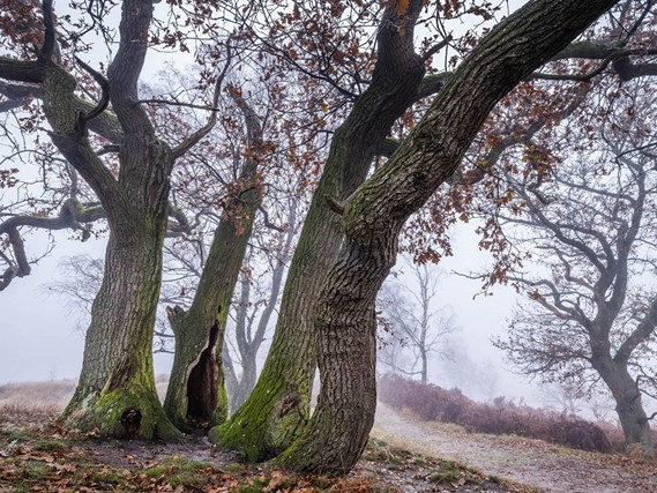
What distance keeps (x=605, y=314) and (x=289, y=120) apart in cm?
1281

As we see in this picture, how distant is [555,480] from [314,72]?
943 centimetres

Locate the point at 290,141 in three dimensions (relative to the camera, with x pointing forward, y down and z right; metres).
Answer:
(6.97, -1.87, -0.67)

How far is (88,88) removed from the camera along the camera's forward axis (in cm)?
893

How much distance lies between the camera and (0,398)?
19.7 metres

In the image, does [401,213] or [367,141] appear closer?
[401,213]

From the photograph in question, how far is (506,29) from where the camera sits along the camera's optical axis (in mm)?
2646

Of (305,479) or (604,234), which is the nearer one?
(305,479)

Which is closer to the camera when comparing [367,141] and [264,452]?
[264,452]

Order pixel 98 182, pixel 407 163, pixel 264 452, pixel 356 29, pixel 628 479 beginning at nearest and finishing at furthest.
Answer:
pixel 407 163, pixel 264 452, pixel 356 29, pixel 98 182, pixel 628 479

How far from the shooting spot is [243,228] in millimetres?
6876

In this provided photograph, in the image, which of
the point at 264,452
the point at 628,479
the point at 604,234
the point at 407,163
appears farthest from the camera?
the point at 604,234

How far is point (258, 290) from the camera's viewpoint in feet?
53.9

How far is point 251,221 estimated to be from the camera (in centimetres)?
736

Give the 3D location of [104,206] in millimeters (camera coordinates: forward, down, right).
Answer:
(6239, -635, -3504)

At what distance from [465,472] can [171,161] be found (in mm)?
6684

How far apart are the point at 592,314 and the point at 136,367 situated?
15.2m

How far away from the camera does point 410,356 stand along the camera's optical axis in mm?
56093

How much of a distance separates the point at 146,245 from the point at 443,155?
16.7ft

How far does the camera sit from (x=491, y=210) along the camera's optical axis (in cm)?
944

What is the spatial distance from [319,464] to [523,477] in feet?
23.0

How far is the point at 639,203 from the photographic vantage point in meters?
13.2

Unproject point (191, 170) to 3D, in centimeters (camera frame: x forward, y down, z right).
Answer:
(1249, -241, -433)
